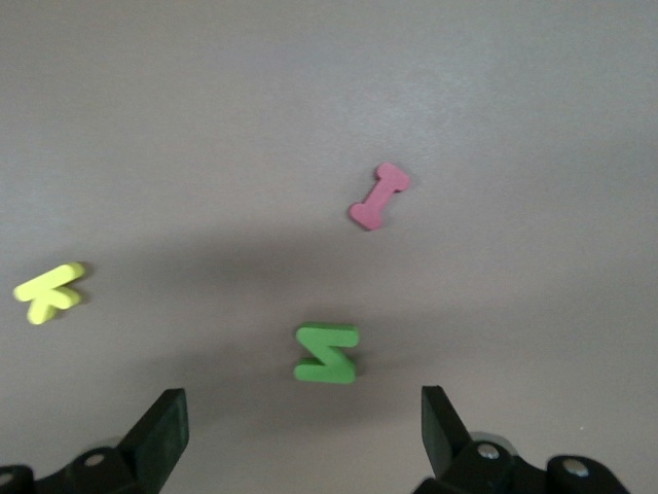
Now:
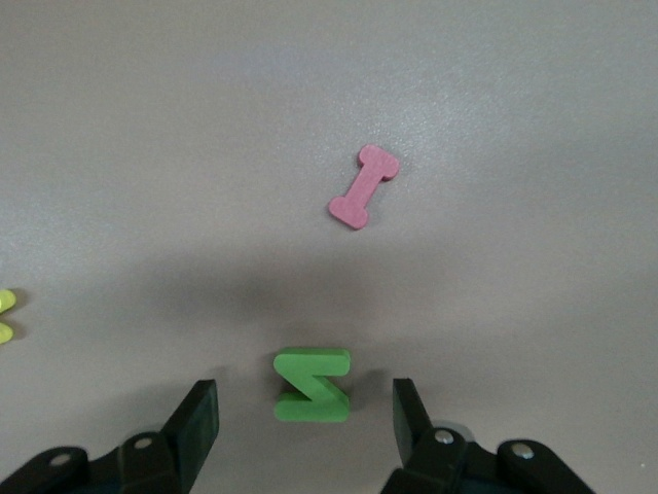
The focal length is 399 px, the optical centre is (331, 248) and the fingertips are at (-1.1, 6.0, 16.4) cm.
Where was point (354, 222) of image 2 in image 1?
[369, 225]
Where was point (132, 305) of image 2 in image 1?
[181, 280]
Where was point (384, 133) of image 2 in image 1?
[398, 152]
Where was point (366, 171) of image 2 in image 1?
[382, 184]
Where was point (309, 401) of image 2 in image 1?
[323, 366]
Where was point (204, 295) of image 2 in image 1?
[241, 276]
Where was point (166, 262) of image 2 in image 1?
[210, 246]
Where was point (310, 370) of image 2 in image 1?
[326, 341]
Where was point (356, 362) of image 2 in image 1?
[363, 336]
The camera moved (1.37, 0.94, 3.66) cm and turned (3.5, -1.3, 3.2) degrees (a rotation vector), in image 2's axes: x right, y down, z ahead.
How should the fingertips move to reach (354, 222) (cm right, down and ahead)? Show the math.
Match in image 1: (369, 225)
Lens distortion: small
Without the rotation = (369, 225) rotated by (-3.5, 1.3, -3.2) degrees = (377, 247)
Shift in y = 247 - 222 = 25 px
Pixels from centre = 247 - 248 = -1 px
Depth = (focal length × move down - pixels from centre × move ahead) / shift = (399 × 0.94 - (-1) × 3.66) / 25 = (375.06 - (-3.66)) / 25 = 378.72 / 25 = 15.1 cm
Right of the camera = (x - centre x) × depth / focal length = (354 - 331) × 15.1 / 399 = 0.9 cm
Down from the camera = (y - centre y) × depth / focal length = (222 - 248) × 15.1 / 399 = -1.0 cm
Offset = (right, down, depth) - fingertips = (0.9, -1.0, 15.1) - (-1.1, 6.0, 16.4) = (2.0, -7.0, -1.3) cm
Would closing now pinch that exact spot? no
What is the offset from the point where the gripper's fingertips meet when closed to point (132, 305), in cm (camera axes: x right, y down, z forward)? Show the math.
Match in image 1: (181, 280)
Lens distortion: small
Without the rotation = (181, 280) rotated by (-3.5, 1.3, -3.2) degrees = (193, 312)
Shift in x = 193 - 132 = 61 px
Pixels from centre = 193 - 331 = -138 px
Depth = (focal length × move right - pixels from centre × move ahead) / shift = (399 × 1.37 - (-138) × 3.66) / 61 = (546.63 - (-505.08)) / 61 = 1051.71 / 61 = 17.2 cm
Right of the camera = (x - centre x) × depth / focal length = (132 - 331) × 17.2 / 399 = -8.6 cm
Down from the camera = (y - centre y) × depth / focal length = (305 - 248) × 17.2 / 399 = 2.5 cm
Offset = (right, down, depth) - fingertips = (-8.6, 2.5, 17.2) - (-1.1, 6.0, 16.4) = (-7.5, -3.5, 0.8) cm
Would closing now pinch that exact spot? no
